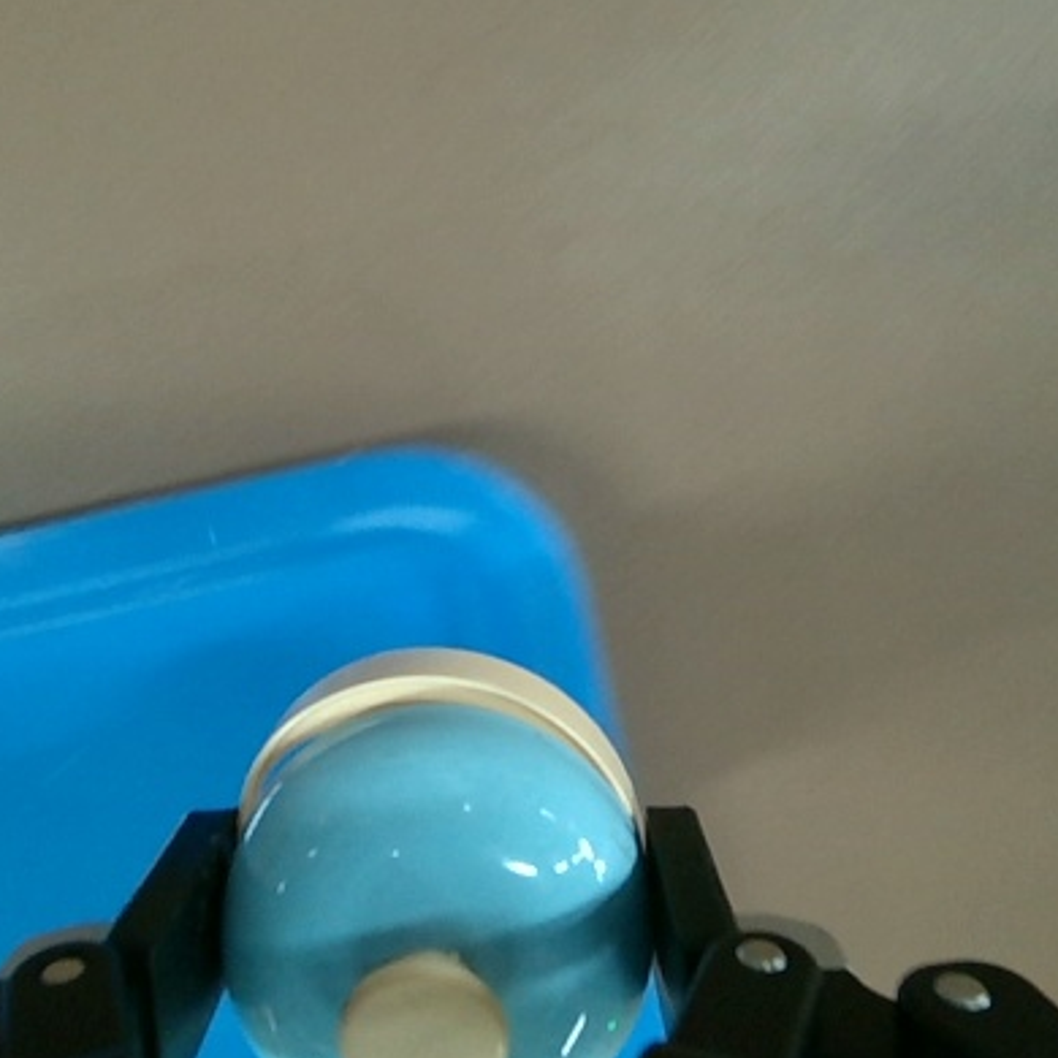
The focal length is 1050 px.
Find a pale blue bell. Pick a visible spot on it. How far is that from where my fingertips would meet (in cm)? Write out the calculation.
Where the fingertips would meet: pixel (439, 853), depth ~ 16.4 cm
Pale blue bell: pixel (435, 861), depth ~ 12.1 cm
Ahead = object depth - fingertip depth = 12.1 - 16.4 = -4.3 cm
Right of the fingertips ~ 0.2 cm
Down from the fingertips ~ -1.5 cm
Total distance = sqrt(ahead**2 + right**2 + down**2) = sqrt((-4.3)**2 + 0.2**2 + (-1.5)**2) = 4.6 cm
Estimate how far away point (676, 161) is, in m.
0.230
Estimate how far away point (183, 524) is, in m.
0.200
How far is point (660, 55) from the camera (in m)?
0.227
